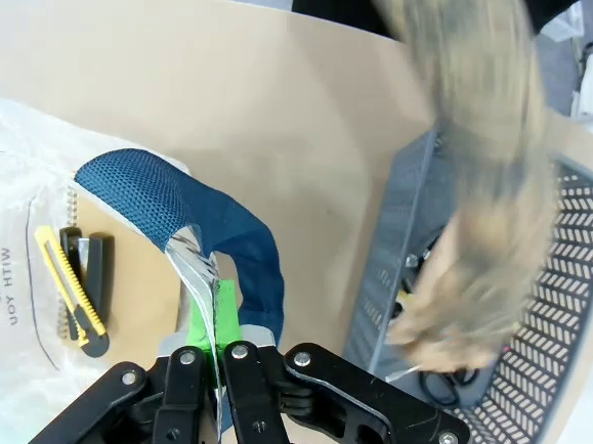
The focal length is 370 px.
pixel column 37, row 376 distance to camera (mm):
281
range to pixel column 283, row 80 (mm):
312
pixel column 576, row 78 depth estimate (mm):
1176
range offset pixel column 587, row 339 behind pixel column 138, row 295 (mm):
67
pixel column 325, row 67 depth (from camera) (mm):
312
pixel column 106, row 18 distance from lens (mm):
308
